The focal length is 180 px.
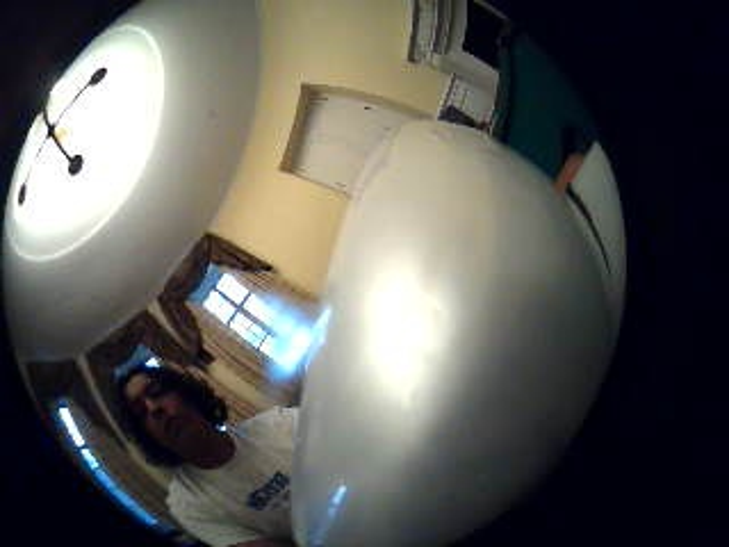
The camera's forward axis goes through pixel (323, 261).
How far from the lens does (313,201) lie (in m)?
2.425

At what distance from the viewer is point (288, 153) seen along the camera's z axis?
246.3 centimetres

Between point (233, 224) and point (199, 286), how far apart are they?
1133 mm

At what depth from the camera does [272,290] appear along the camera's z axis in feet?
7.514

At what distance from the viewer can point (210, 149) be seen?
7.210 ft

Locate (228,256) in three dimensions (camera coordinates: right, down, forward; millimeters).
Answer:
(-1416, -77, 2453)

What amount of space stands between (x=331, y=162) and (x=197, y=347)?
3.235m

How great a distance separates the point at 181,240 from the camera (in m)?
2.365

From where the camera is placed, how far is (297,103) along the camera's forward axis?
2072 millimetres

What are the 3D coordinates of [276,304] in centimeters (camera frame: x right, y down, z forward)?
(-61.8, 57.0, 226.6)

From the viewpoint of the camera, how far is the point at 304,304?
2.198 meters

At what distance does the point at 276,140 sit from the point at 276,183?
753 mm

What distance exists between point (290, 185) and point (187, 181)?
5.333 feet

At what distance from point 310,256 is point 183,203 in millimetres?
2171

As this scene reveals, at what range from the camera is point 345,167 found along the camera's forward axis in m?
2.301

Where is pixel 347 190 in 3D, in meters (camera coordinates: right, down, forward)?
(0.334, -0.992, 2.339)

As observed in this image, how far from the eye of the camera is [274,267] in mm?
2508

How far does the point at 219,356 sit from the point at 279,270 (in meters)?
1.458
